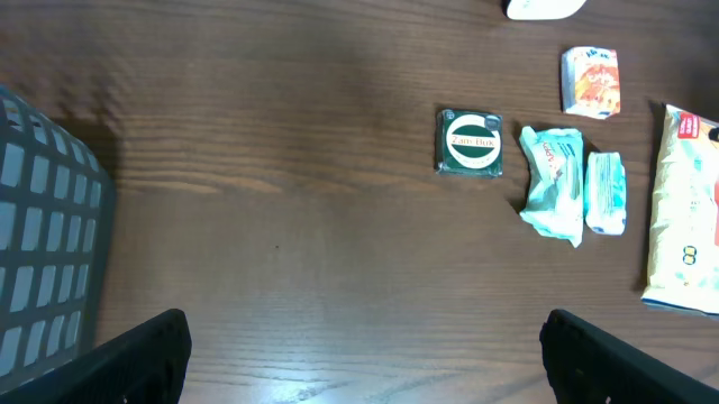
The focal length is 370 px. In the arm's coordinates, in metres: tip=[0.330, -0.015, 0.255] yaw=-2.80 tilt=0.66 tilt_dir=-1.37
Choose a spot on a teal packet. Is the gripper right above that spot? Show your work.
Teal packet: at (553, 146)
Going straight down, the gripper lands at: (330, 290)
Gap right in the image ≈ 0.220 m
Gap up in the image ≈ 0.146 m
Image right, in the arm's axes = (cos(yaw), sin(yaw)) = (cos(-2.80), sin(-2.80)) = (-0.942, -0.335)
Image up, in the arm's axes = (-sin(yaw), cos(yaw)) = (0.335, -0.942)
Move = gap right * image right + gap up * image up = 0.220 * (-0.942, -0.335) + 0.146 * (0.335, -0.942) = (-0.158, -0.211) m
Target = tip + move = (0.330, -0.015) + (-0.158, -0.211) = (0.172, -0.226) m
Length of the move = sqrt((-0.158)^2 + (-0.211)^2) = 0.264 m
Lined up (within 0.02 m)? 0.264 >= 0.02, so no
